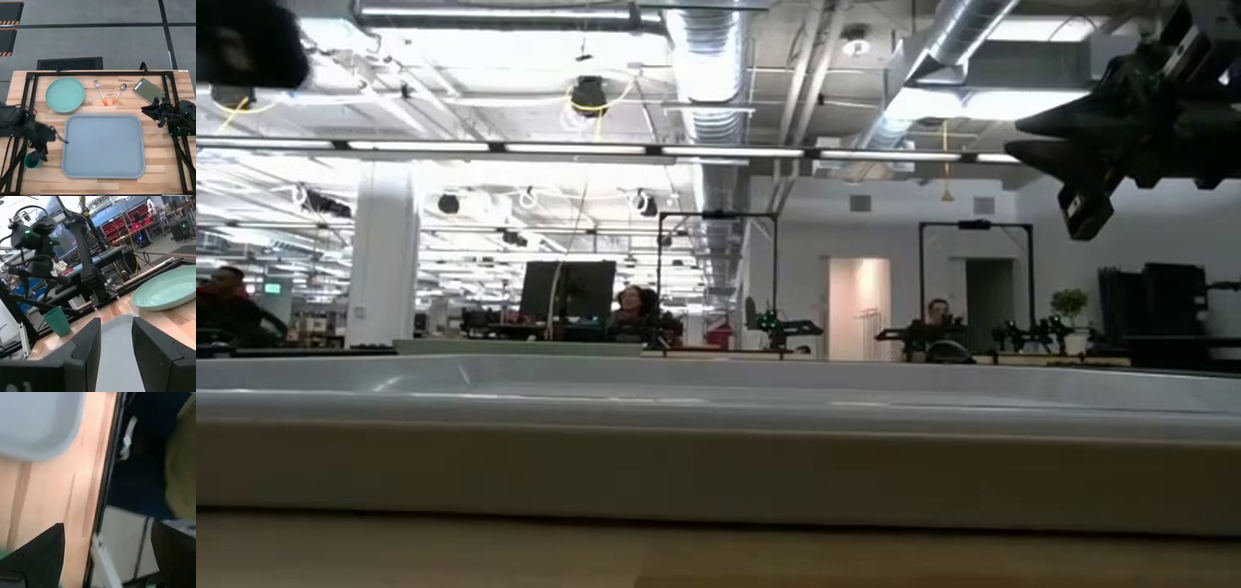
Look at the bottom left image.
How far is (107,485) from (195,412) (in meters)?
0.237

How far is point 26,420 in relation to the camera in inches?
10.32

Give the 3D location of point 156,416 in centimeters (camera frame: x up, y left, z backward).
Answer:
(16.4, -13.2, -47.9)

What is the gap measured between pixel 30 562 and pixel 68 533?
28.7cm

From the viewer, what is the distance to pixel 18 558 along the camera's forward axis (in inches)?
2.58

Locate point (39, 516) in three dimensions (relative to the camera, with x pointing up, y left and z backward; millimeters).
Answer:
(-38, 86, -302)

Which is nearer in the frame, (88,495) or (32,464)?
(32,464)

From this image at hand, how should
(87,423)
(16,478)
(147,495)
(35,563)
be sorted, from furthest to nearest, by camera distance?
(147,495)
(87,423)
(16,478)
(35,563)

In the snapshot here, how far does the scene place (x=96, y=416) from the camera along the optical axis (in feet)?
1.118

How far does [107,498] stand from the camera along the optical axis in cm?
42.8

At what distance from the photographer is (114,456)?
38.3 cm

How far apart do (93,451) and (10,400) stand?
0.488 ft

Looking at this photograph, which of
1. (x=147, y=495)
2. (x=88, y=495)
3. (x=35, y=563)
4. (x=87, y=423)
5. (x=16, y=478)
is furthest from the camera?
(x=147, y=495)

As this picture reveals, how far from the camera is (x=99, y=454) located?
360 millimetres

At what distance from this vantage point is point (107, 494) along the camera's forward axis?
1.270 ft

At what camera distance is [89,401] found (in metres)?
0.323

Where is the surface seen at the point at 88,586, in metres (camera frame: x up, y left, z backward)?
(-0.188, 0.020, -0.400)

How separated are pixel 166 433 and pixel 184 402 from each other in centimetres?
7.6

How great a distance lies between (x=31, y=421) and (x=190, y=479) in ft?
1.070

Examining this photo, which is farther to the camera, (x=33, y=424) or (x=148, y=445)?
(x=148, y=445)

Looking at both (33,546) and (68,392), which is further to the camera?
(68,392)

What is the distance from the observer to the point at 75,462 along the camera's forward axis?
327mm

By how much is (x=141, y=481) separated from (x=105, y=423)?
0.549 ft
